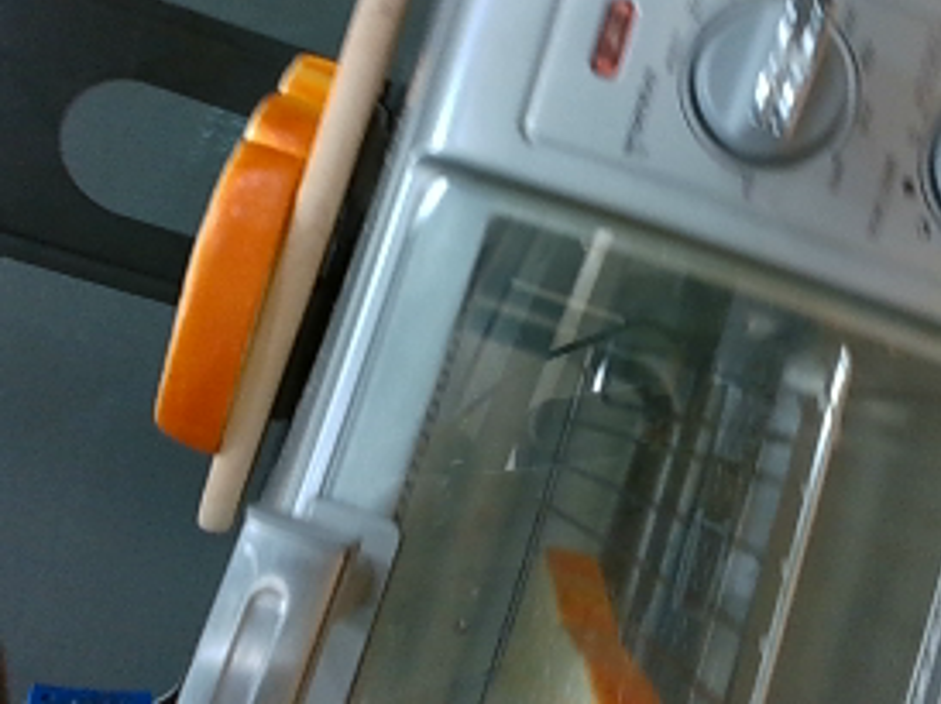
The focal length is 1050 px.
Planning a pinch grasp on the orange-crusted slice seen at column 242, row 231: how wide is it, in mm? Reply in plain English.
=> The real width of the orange-crusted slice seen at column 242, row 231 is roughly 20mm.
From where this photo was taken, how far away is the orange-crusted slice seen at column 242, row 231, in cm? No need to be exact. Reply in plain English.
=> The orange-crusted slice seen at column 242, row 231 lies at roughly 28cm from the camera.
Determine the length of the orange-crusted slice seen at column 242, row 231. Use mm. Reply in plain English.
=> Judging from the image, the orange-crusted slice seen at column 242, row 231 is about 89mm long.
